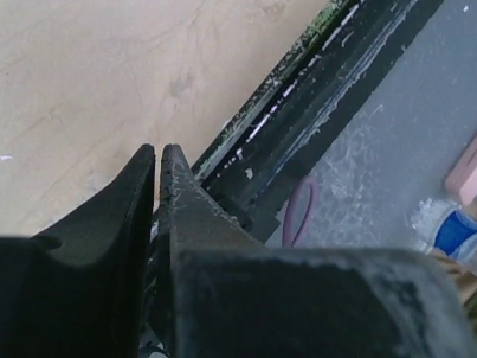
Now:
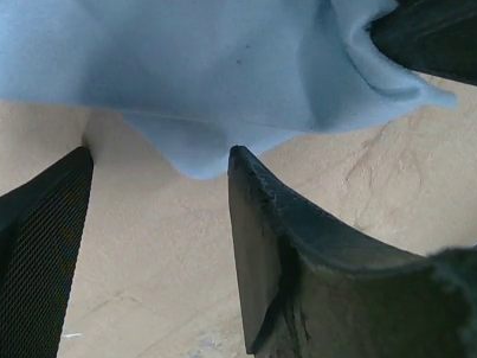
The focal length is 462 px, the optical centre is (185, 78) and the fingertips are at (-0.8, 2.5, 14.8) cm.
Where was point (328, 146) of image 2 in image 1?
[181, 4]
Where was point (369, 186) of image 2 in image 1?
[196, 43]
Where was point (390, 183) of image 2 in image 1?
[205, 43]
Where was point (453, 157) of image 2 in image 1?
[230, 32]
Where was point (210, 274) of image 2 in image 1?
[110, 101]
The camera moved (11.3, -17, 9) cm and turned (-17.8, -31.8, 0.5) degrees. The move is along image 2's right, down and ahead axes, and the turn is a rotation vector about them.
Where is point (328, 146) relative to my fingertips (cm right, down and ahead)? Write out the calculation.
Same point in image 1: (181, 4)
Lens distortion: small
Corrected for the turn = (181, 4) rotated by (17.8, 31.8, -0.5) degrees = (485, -192)
Disparity in y = -192 - 146 = -338 px
Pixels from centre = -192 - 78 = -270 px
Depth = (focal length * move down - pixels from centre * move ahead) / disparity = (462 * (-17) - (-270) * 9) / (-338) = (-7854 - (-2430)) / (-338) = -5424 / (-338) = 16.0 cm
Right of the camera = (x - centre x) * depth / focal length = (328 - 185) * 16.0 / 462 = 5.0 cm
Down from the camera = (y - centre y) * depth / focal length = (146 - 78) * 16.0 / 462 = 2.4 cm
Offset = (right, down, depth) - fingertips = (5.0, 2.4, 16.0) - (-0.8, 2.5, 14.8) = (5.8, -0.1, 1.2) cm
Would closing now pinch that exact spot? no
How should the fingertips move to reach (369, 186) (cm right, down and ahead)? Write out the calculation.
Same point in image 1: (196, 43)
Lens distortion: small
Corrected for the turn = (196, 43) rotated by (17.8, 31.8, -0.5) degrees = (503, -140)
Disparity in y = -140 - 186 = -326 px
Pixels from centre = -140 - 78 = -218 px
Depth = (focal length * move down - pixels from centre * move ahead) / disparity = (462 * (-17) - (-218) * 9) / (-326) = (-7854 - (-1962)) / (-326) = -5892 / (-326) = 18.1 cm
Right of the camera = (x - centre x) * depth / focal length = (369 - 185) * 18.1 / 462 = 7.2 cm
Down from the camera = (y - centre y) * depth / focal length = (186 - 78) * 18.1 / 462 = 4.2 cm
Offset = (right, down, depth) - fingertips = (7.2, 4.2, 18.1) - (-0.8, 2.5, 14.8) = (8.0, 1.7, 3.3) cm
Would closing now pinch that exact spot? no
